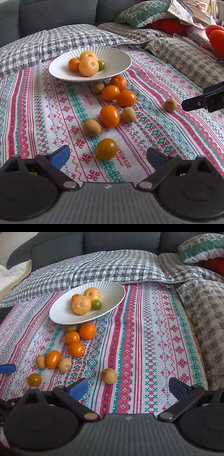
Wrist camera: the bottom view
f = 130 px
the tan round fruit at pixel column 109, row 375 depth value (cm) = 19.3
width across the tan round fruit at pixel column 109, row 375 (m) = 0.026
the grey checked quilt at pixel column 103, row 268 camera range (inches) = 16.6
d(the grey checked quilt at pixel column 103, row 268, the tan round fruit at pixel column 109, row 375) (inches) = 16.9
